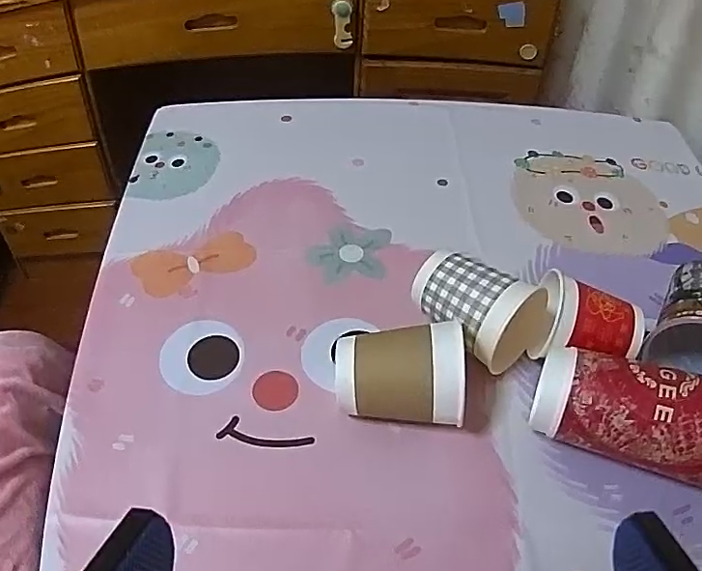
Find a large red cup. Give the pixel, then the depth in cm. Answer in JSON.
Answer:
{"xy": [658, 419], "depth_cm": 49.5}

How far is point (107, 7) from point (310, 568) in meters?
1.331

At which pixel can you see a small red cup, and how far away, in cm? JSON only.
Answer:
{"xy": [600, 318], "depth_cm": 55.9}

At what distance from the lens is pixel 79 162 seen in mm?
1539

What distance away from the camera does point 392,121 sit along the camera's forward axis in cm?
94.7

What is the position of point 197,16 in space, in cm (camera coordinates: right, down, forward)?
(-37.5, -65.1, 129.1)

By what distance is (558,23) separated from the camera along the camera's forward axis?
1334mm

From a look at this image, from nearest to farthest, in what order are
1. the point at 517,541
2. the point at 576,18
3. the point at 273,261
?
1. the point at 517,541
2. the point at 273,261
3. the point at 576,18

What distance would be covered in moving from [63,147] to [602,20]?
1.405m

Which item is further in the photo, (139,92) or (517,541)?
(139,92)

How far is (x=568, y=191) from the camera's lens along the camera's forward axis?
84.9 cm

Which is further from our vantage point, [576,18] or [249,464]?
[576,18]

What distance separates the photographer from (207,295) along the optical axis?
68.5 centimetres

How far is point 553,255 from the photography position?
2.472 ft

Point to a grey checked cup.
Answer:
(479, 303)

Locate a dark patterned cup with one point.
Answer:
(696,321)

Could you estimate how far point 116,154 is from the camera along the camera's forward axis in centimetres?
159.7

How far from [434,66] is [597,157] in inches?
24.41

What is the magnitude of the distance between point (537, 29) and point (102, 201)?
4.236 ft

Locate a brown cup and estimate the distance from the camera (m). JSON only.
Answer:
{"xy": [402, 374], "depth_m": 0.523}

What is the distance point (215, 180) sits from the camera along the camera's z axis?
2.718 feet

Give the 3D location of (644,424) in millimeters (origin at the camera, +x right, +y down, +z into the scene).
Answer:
(277, 127, 497)
